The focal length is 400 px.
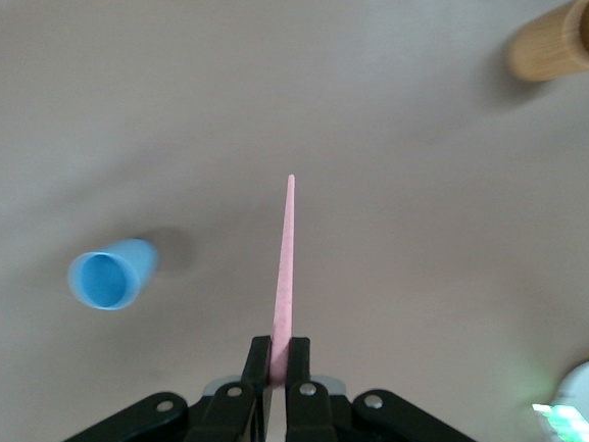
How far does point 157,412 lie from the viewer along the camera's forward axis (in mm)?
106

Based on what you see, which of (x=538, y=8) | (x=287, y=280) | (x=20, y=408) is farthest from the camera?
(x=20, y=408)

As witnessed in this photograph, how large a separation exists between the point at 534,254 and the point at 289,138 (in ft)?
1.333

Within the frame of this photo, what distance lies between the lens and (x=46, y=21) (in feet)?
1.738

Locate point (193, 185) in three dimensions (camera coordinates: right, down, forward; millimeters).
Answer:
(-147, -52, 578)

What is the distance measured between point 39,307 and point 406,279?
0.583 metres

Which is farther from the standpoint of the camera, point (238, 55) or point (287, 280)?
point (238, 55)

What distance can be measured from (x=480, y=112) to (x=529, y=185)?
0.130m

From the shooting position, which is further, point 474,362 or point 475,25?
point 474,362

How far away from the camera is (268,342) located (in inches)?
6.03

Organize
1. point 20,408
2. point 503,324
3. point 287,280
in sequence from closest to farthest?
point 287,280 → point 503,324 → point 20,408

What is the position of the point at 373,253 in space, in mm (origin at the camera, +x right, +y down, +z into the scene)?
(118, 49, 593)

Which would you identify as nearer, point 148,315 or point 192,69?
point 192,69

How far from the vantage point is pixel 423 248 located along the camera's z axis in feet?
1.929

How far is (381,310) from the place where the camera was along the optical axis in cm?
61.6

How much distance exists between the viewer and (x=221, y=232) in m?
0.595

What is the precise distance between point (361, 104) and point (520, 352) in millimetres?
469

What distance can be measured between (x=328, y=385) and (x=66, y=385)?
713 millimetres

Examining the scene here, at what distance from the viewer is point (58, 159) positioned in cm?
57.7

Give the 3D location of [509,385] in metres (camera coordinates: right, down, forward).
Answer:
(0.355, 0.271, 0.640)

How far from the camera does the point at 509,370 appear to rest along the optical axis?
0.633 m

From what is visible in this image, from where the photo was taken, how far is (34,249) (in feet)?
2.018

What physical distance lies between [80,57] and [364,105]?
0.395 m
